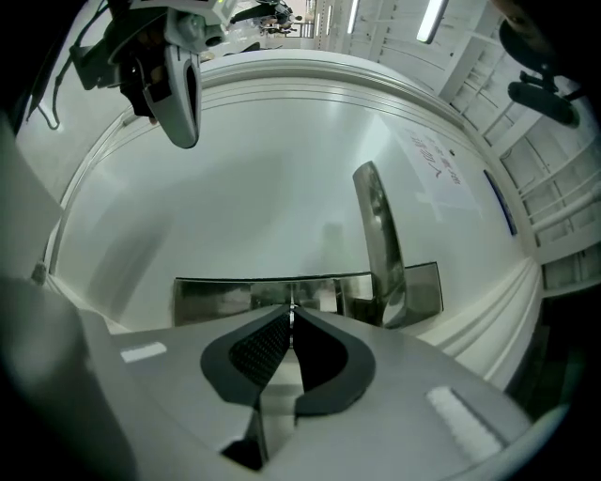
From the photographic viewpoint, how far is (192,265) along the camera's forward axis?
0.139 meters

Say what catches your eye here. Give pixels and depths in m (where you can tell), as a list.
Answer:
- key (291, 306)
- plate (216, 299): 0.126 m

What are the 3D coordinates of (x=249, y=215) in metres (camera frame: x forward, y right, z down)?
(0.163, -0.059, -0.025)

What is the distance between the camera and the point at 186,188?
0.174m

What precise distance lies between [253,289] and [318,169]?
178mm

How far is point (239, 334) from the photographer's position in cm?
6.4

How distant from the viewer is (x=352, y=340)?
6.3cm

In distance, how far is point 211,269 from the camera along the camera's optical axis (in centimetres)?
13.9

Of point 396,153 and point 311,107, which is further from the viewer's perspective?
point 311,107

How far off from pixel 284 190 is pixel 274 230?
57 millimetres

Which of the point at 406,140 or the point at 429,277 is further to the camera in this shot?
the point at 406,140

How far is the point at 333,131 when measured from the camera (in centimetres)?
23.3

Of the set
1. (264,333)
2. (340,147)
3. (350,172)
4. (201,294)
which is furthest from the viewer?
(340,147)

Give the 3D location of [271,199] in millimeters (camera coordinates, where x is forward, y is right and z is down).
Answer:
(172, -34, -46)

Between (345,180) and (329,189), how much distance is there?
3.1 centimetres

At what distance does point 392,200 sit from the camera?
183 millimetres

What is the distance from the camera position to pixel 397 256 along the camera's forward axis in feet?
0.264

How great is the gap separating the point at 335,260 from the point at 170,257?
0.651ft
